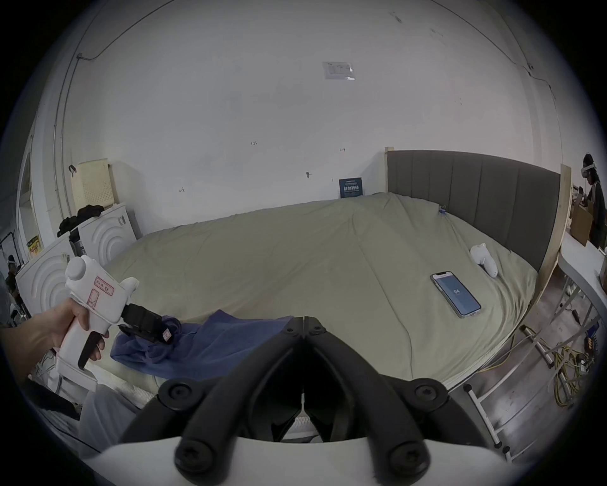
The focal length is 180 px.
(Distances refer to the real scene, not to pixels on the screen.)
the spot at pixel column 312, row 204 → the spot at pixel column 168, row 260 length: 83.7 centimeters.
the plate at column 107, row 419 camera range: Plate not visible.
